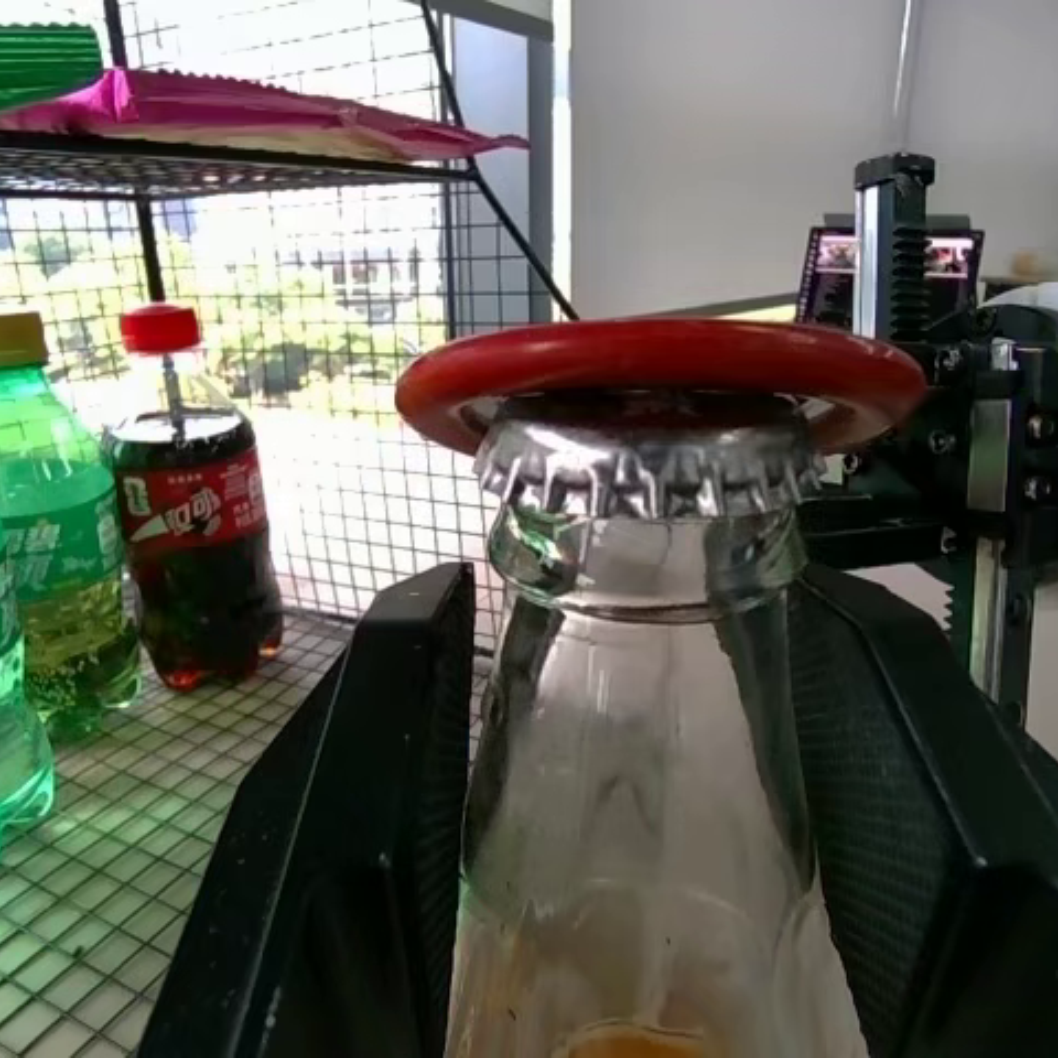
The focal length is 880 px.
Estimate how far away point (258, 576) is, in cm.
36.6
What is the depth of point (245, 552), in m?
0.355
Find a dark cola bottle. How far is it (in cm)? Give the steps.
Location: (179, 452)
Edge pixels: (151, 304), (227, 678)
Apparent span = √((227 - 151)² + (678 - 304)²) = 382 px
Real span ≈ 15.4 cm
Depth = focal length · real span / apparent span = 880 · 15.4 / 382 = 35.5 cm
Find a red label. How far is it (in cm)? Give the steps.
Location: (179, 508)
Edge pixels: (122, 516), (261, 491)
Apparent span = √((261 - 122)² + (516 - 491)²) = 141 px
Real span ≈ 5.3 cm
Depth = focal length · real span / apparent span = 880 · 5.3 / 141 = 33.1 cm
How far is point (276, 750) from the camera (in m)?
0.072
